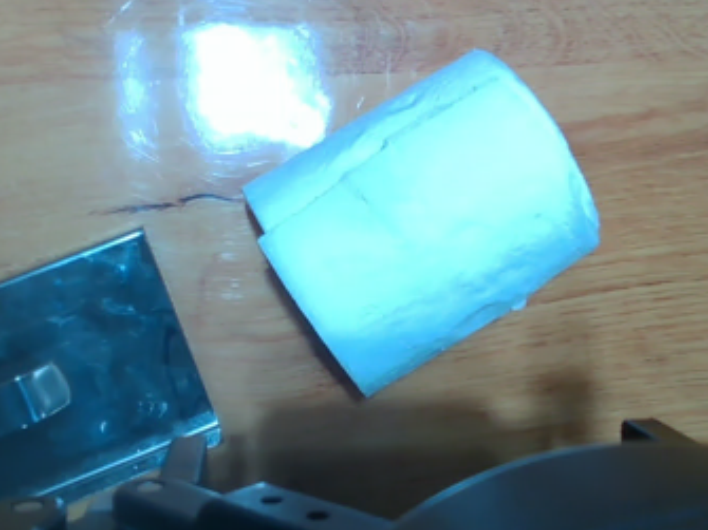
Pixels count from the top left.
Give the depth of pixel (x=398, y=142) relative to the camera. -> I'd estimate 34.1 cm.
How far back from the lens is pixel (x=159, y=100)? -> Around 41.7 cm.
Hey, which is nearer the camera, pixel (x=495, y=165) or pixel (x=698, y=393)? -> pixel (x=495, y=165)
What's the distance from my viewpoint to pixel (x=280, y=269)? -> Its depth is about 33.5 cm.
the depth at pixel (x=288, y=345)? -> Approximately 42.8 cm.
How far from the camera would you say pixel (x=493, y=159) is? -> Maybe 33.8 cm.
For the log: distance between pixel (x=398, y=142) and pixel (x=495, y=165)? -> Around 3.4 cm, point to point.
